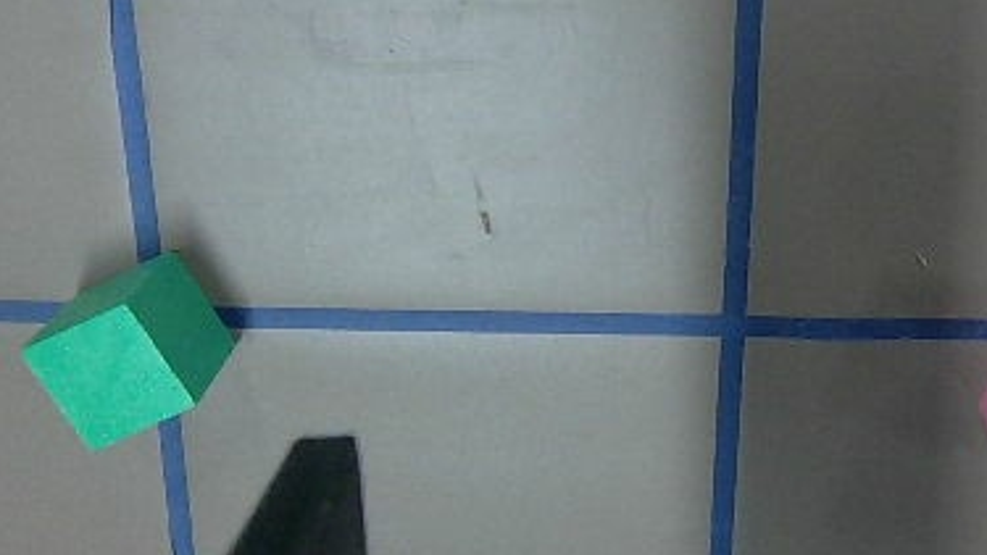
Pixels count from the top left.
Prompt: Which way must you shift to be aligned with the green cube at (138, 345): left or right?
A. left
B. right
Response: A

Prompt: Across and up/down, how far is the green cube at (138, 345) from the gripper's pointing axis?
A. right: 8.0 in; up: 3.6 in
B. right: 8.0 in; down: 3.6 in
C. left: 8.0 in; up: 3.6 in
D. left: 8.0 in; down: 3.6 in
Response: D

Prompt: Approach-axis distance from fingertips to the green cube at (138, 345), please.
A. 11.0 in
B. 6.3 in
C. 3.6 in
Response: A

